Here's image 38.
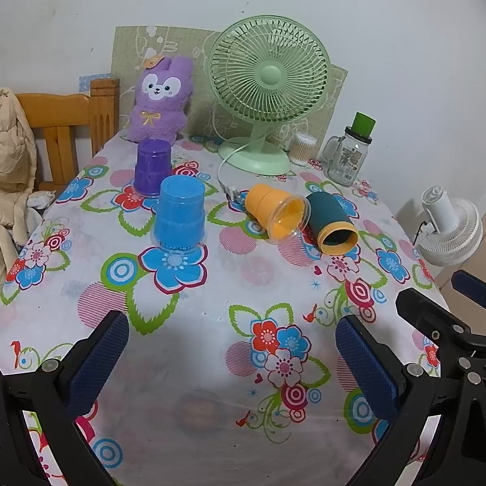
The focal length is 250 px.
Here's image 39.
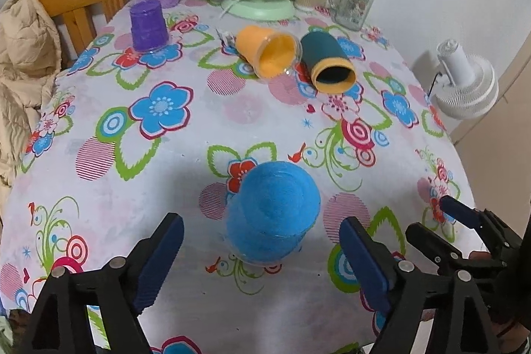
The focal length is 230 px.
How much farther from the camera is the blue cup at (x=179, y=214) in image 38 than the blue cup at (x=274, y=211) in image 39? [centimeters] 14.4
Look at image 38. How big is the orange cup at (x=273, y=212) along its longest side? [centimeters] 9.6
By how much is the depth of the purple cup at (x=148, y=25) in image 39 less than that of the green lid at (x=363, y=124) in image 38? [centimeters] 19.0
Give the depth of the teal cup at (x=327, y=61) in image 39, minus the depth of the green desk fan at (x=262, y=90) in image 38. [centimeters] -8.5
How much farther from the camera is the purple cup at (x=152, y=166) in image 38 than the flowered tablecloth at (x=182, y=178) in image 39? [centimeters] 12.7
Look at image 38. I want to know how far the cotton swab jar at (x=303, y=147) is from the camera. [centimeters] 57.6
